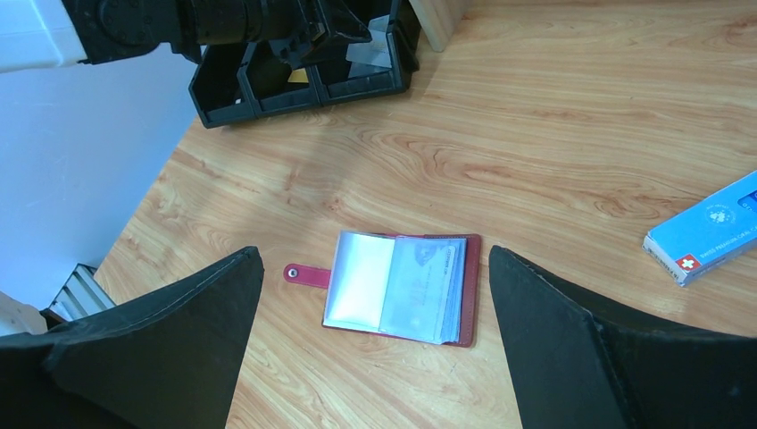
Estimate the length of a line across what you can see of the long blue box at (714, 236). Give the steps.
Real size ≈ 4.1 cm
Edges: (696, 203), (728, 259)
Size in pixels = sqrt((728 - 696)^2 + (259 - 203)^2) = 64 px
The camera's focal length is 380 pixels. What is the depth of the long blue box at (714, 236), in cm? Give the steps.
Depth = focal length * real size / size in pixels = 380 * 4.1 / 64 = 24.3 cm
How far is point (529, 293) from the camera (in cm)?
10.8
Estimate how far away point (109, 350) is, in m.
0.07
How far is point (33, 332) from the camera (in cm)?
37.5
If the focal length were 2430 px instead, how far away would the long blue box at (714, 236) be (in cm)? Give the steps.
Depth = focal length * real size / size in pixels = 2430 * 4.1 / 64 = 155.7 cm
